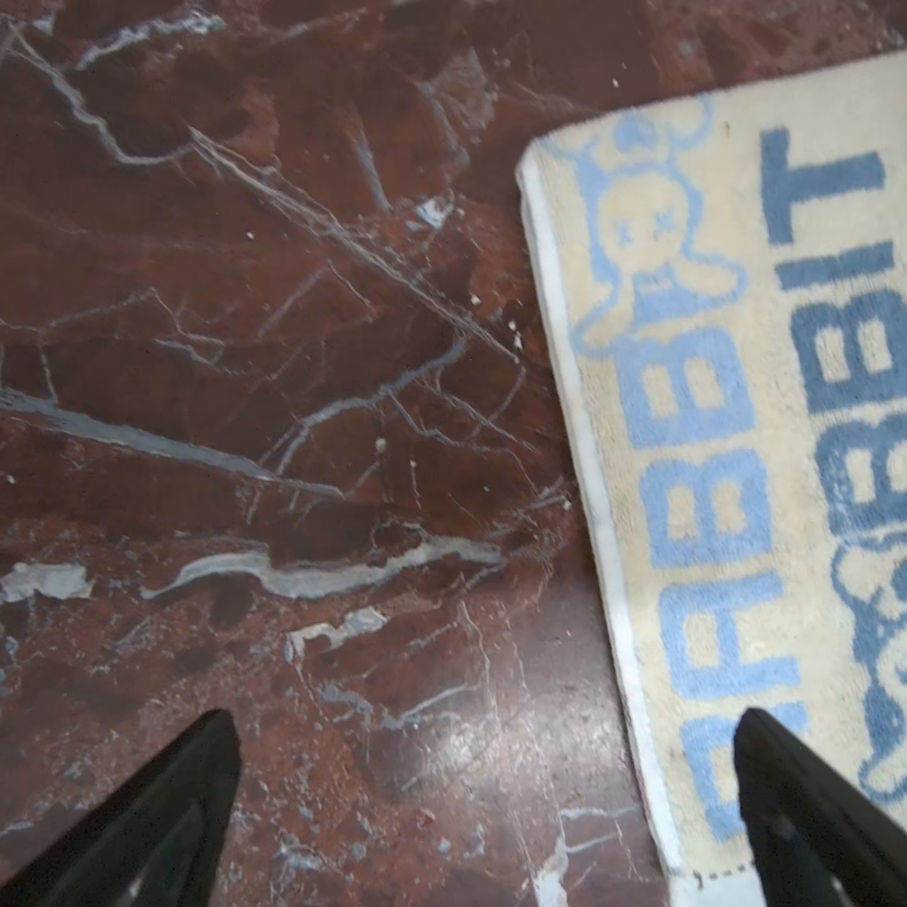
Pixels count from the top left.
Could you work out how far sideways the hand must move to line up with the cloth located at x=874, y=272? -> right by 135 mm
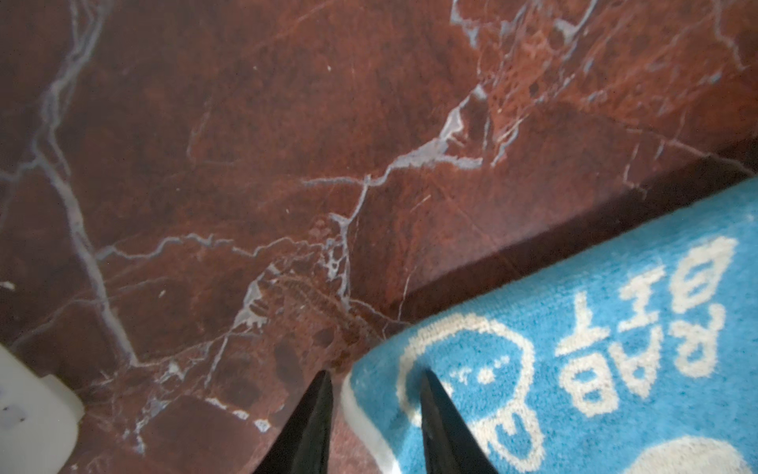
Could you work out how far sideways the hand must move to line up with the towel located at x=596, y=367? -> right by 76 mm
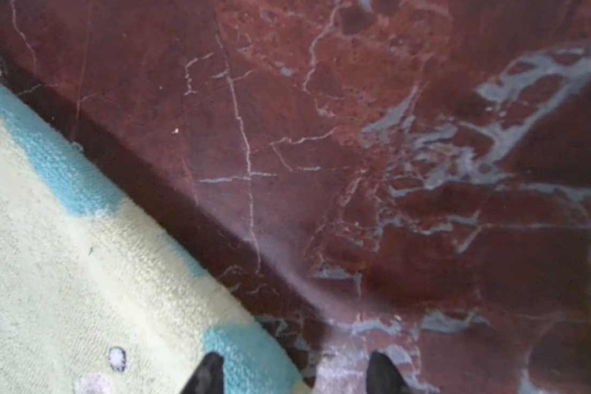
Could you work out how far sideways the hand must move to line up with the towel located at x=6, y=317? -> left by 121 mm
